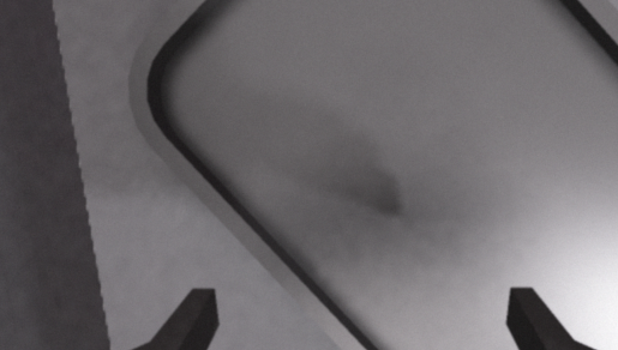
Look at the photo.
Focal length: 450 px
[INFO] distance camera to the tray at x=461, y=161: 18.1 cm.
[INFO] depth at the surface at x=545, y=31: 17.0 cm.
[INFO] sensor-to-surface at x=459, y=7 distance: 17.7 cm.
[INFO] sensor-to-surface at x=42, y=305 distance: 57.3 cm.
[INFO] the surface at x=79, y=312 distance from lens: 62.9 cm.
